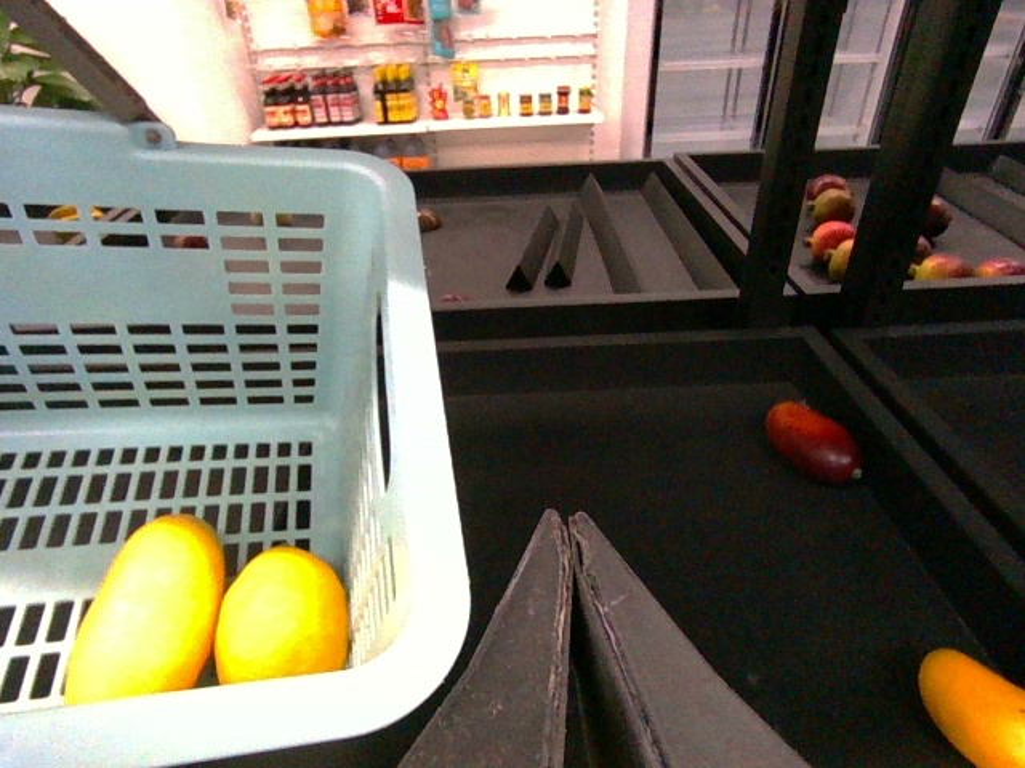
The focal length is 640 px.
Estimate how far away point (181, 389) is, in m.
0.42
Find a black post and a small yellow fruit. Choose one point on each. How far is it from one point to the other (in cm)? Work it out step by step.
Black post: at (803, 64), depth ~ 67.3 cm
Small yellow fruit: at (282, 628), depth ~ 29.2 cm
Difference across the image ~ 61.8 cm
Depth difference = 67.3 - 29.2 = 38.1 cm
Straight-line distance = sqrt(difference across the image**2 + depth difference**2) = sqrt(61.8**2 + 38.1**2) = 72.6 cm
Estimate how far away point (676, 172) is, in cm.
138.8
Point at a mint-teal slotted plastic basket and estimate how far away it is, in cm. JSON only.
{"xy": [194, 320], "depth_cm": 37.4}
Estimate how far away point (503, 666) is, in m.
0.07
